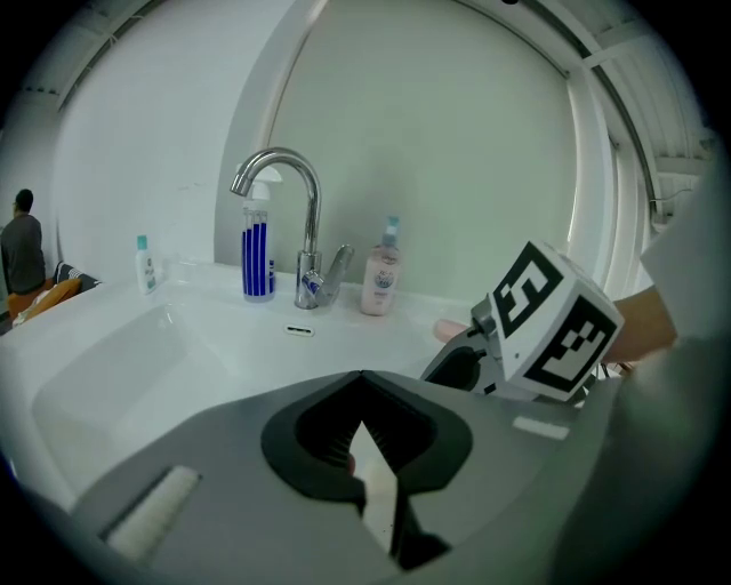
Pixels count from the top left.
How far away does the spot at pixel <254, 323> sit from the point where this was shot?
0.275 m

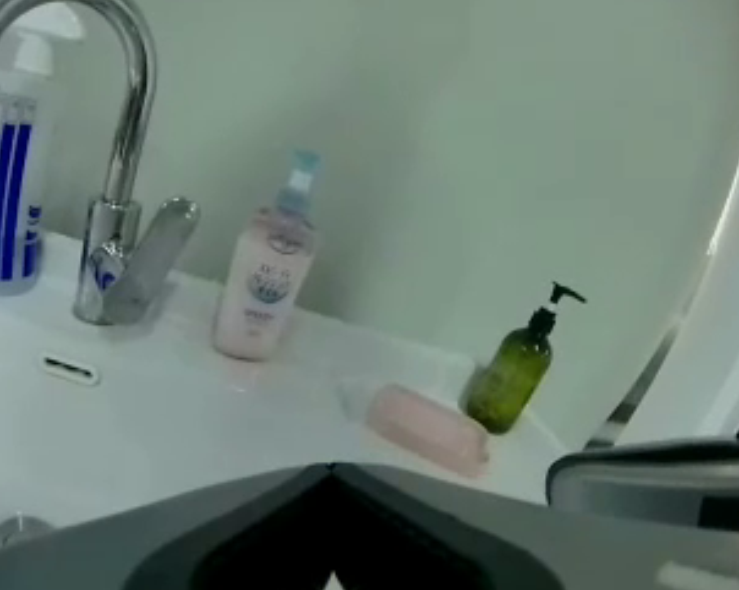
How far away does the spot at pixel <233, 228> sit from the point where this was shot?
0.512 m

